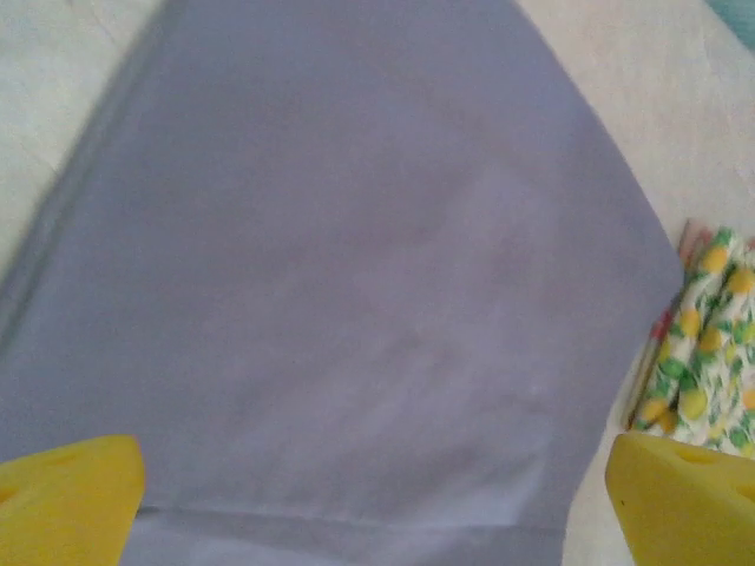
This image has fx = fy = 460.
### If the gripper needs to retreat from the lemon-print skirt, does it go left or right from the camera's viewpoint?
A: left B: right
A: left

### Hit the lemon-print skirt sideways toward the nearest side edge of the frame. Which way is that, right or left?
A: left B: right
B: right

